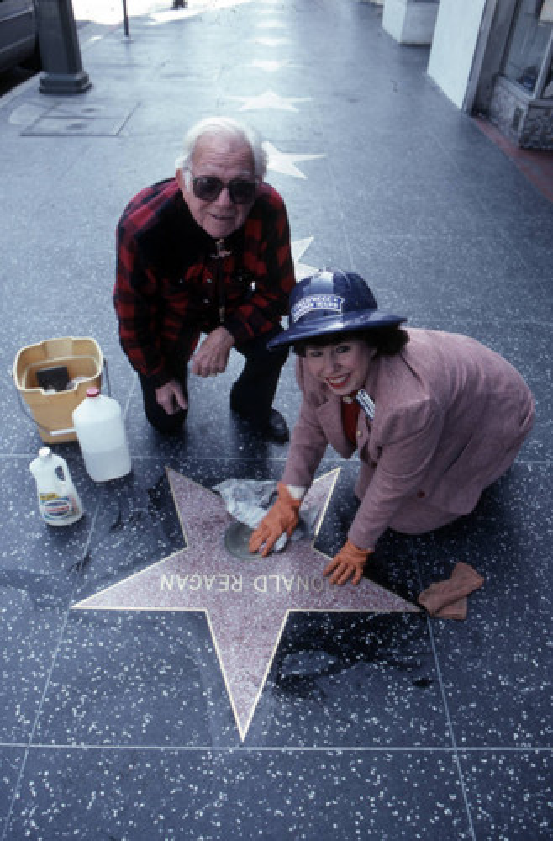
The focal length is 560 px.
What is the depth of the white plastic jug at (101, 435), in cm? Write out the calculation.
Edges: (90, 388), (111, 481)
Actual size ≈ 39.1 cm
Apparent size = √((111 - 90)² + (481 - 388)²) = 95 px
Distance from the camera = focal length · actual size / apparent size = 560 · 39.1 / 95 = 230.5 cm
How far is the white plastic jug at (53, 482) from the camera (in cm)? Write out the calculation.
Edges: (41, 447), (67, 526)
Actual size ≈ 32.1 cm
Apparent size = √((67 - 41)² + (526 - 447)²) = 83 px
Distance from the camera = focal length · actual size / apparent size = 560 · 32.1 / 83 = 216.6 cm
